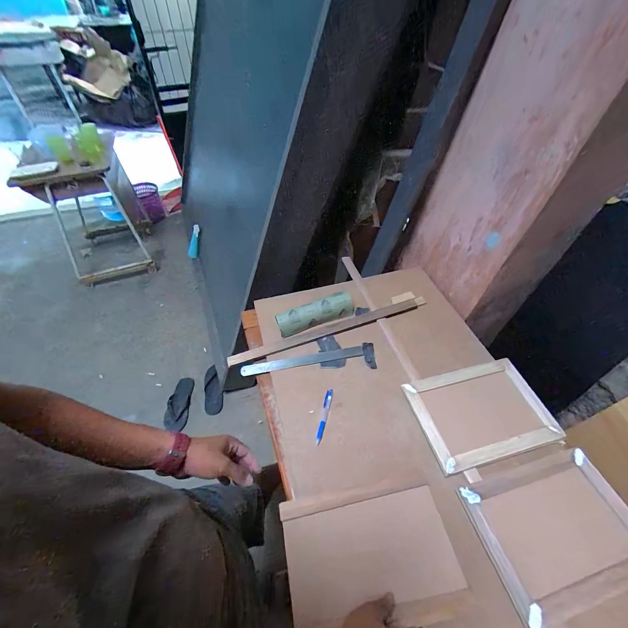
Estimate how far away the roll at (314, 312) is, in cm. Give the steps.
Edges: (277, 326), (352, 301)
Real size ≈ 23.4 cm
Size in pixels = sqrt((352 - 277)^2 + (326 - 301)^2) = 79 px
Focal length ≈ 300 px
Distance from the camera = focal length * real size / size in pixels = 300 * 23.4 / 79 = 88.9 cm
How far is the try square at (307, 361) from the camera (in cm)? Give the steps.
Edges: (241, 366), (375, 359)
Real size ≈ 35.9 cm
Size in pixels = sqrt((375 - 241)^2 + (366 - 359)^2) = 134 px
Distance from the camera = focal length * real size / size in pixels = 300 * 35.9 / 134 = 80.4 cm
